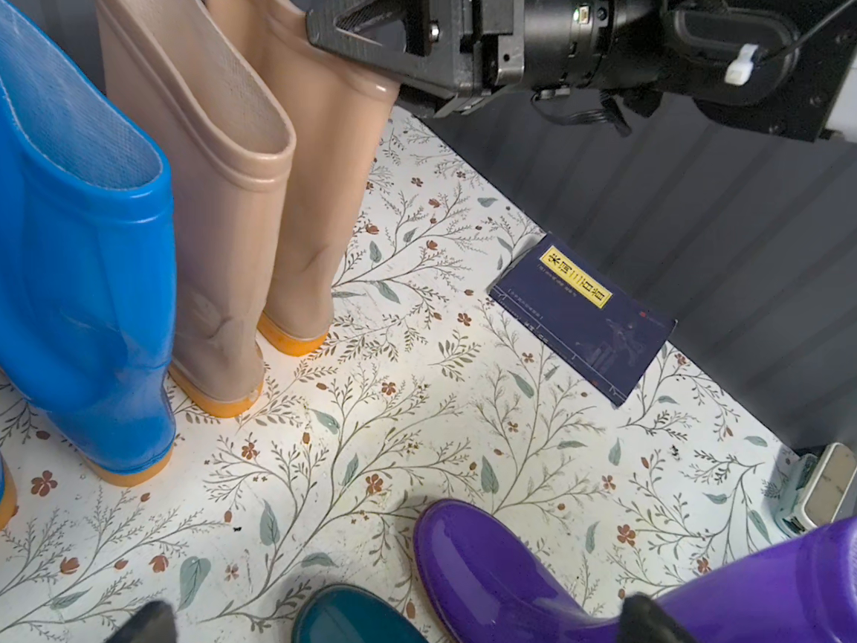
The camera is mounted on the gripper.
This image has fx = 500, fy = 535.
Operator: On a slide of this picture viewed from its printed side, which way from the bright blue rain boot located at x=39, y=182 is the wall-side beige boot located at x=188, y=89, left or right?
A) left
B) right
Robot: B)
Operator: One person says the bright blue rain boot located at x=39, y=182 is left of the wall-side beige boot located at x=188, y=89 in the camera view; another says right. Which word did the mistaken person use: right or left?
A) left
B) right
Robot: B)
